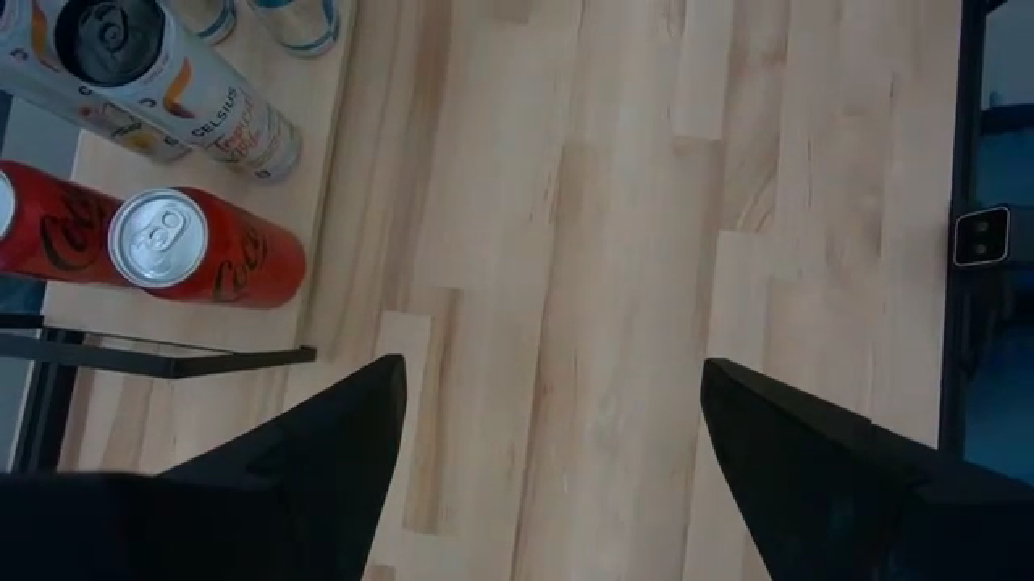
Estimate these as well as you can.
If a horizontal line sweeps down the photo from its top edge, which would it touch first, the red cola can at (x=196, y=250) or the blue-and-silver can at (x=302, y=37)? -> The blue-and-silver can
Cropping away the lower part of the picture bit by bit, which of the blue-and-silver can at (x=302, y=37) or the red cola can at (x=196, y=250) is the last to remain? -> The blue-and-silver can
